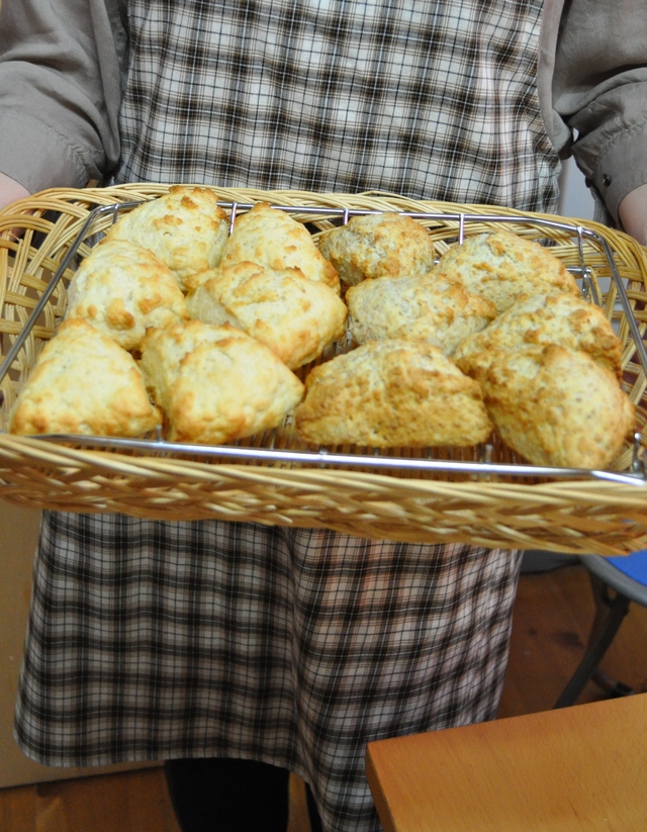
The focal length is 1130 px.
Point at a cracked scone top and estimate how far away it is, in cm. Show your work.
Location: (545, 331)
Endpoints: (458, 345), (612, 329)
Size in pixels = √((612 − 458)² + (345 − 329)²) = 155 px
Actual size ≈ 8.1 cm
Depth = focal length × actual size ÷ size in pixels = 1130 × 8.1 ÷ 155 = 59.1 cm
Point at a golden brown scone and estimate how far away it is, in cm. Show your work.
Location: (392, 398)
Endpoints: (305, 396), (481, 402)
Size in pixels = √((481 − 305)² + (402 − 396)²) = 176 px
Actual size ≈ 8.8 cm
Depth = focal length × actual size ÷ size in pixels = 1130 × 8.8 ÷ 176 = 56.5 cm
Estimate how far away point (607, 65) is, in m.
0.75
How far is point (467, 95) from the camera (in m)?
0.71
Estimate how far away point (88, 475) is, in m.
0.52
